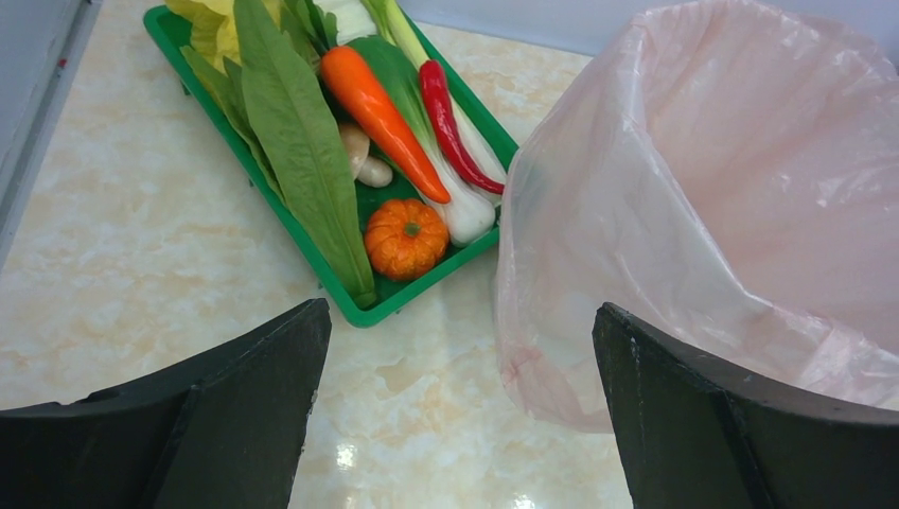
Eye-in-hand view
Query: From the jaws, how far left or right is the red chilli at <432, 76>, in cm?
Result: Left by 2.5 cm.
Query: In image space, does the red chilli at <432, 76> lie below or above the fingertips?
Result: Above.
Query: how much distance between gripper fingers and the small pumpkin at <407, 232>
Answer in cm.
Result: Approx. 27.4 cm.
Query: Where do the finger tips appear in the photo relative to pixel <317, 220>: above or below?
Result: Below.
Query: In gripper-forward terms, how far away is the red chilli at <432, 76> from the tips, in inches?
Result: Approx. 13.3 in.
